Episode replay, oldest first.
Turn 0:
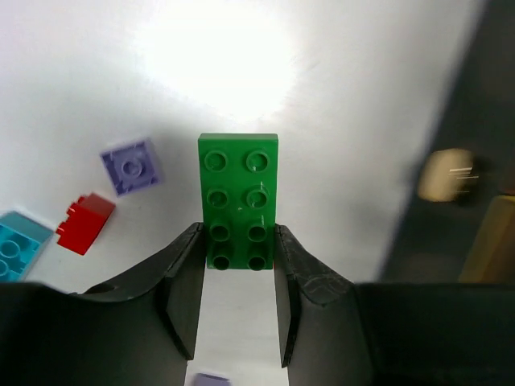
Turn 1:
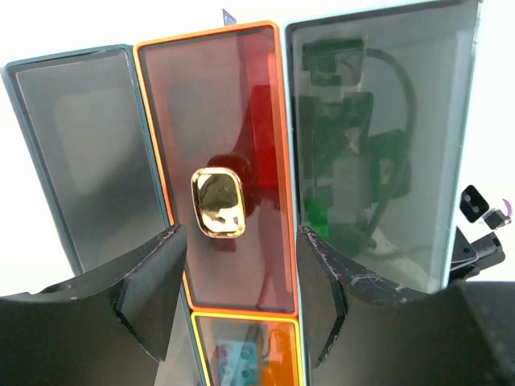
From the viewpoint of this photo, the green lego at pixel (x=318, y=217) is 16.8 cm away.
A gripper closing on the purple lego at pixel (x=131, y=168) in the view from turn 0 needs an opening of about 3.2 cm.
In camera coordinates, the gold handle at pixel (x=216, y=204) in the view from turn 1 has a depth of 16.5 cm.
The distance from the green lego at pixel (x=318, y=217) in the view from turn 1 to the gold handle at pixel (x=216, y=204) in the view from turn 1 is 5.5 cm.
